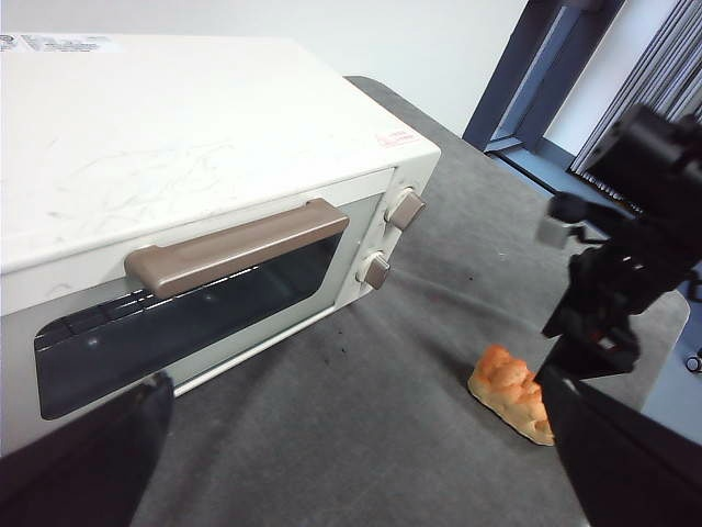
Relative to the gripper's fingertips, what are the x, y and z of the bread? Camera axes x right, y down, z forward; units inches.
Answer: (5.3, 3.4, 14.1)
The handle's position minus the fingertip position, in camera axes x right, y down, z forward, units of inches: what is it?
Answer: (-3.5, -1.1, 4.4)
